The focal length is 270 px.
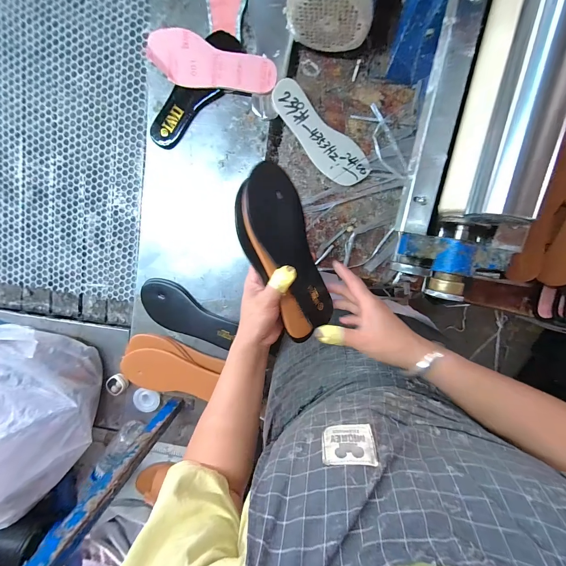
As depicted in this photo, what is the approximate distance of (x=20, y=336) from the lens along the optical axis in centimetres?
52.3

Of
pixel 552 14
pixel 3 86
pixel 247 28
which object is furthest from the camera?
pixel 3 86

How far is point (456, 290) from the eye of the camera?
11.94 inches

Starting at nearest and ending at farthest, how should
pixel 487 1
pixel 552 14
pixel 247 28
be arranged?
pixel 552 14, pixel 487 1, pixel 247 28

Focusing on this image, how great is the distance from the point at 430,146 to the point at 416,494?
32.5 centimetres

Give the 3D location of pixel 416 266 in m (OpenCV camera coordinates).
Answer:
(0.172, -0.021, 0.348)

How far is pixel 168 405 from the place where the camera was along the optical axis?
1.814 feet

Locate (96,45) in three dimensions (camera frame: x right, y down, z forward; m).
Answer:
(-0.368, -0.467, 0.532)

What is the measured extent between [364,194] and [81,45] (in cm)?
63.4

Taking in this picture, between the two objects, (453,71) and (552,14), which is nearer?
(552,14)

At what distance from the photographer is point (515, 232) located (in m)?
0.29

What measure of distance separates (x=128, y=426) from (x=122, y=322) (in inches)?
8.66

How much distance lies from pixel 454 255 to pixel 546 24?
0.636 feet

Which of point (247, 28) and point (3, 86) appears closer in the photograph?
point (247, 28)

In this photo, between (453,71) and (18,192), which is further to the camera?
(18,192)

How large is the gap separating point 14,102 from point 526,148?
86.6 centimetres

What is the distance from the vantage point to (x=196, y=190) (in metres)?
0.55

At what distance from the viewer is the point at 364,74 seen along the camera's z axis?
1.666 feet

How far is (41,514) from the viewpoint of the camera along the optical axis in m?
0.58

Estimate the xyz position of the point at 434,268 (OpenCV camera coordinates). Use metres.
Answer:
(0.175, -0.017, 0.312)

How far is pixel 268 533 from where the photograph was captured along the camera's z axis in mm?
183

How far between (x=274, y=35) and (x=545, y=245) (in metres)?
0.61

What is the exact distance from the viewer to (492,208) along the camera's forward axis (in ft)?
0.78
